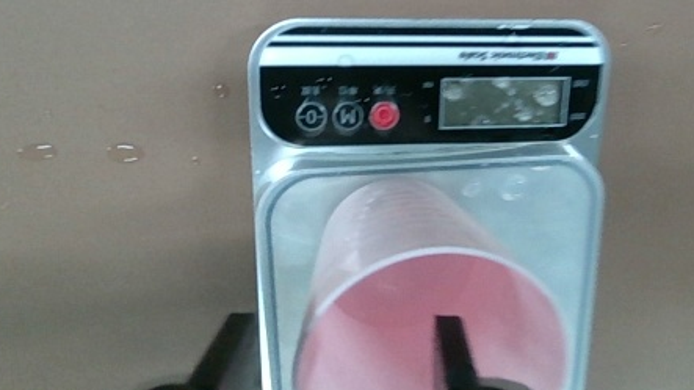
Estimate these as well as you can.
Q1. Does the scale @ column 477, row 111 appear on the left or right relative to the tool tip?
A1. right

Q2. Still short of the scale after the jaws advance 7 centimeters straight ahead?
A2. yes

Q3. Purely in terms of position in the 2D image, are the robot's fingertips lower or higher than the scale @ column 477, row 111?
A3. lower

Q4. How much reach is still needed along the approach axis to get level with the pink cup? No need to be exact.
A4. about 6 centimeters

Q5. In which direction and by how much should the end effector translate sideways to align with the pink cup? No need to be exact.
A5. right by 1 centimeter

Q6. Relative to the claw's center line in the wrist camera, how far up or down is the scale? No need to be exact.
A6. up by 6 centimeters

